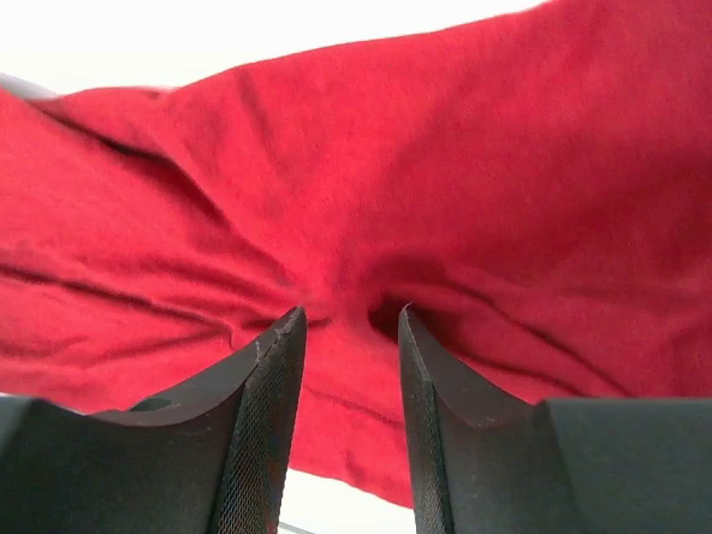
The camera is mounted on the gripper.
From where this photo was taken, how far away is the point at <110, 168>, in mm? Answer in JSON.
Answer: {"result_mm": 204}
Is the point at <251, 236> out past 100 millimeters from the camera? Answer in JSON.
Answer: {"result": true}
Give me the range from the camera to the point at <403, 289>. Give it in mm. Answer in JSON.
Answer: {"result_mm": 180}
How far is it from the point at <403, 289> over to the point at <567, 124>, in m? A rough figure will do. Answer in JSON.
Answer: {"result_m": 0.08}
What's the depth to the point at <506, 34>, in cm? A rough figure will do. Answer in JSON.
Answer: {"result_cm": 13}
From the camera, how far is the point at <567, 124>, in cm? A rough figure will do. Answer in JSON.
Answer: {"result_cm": 14}
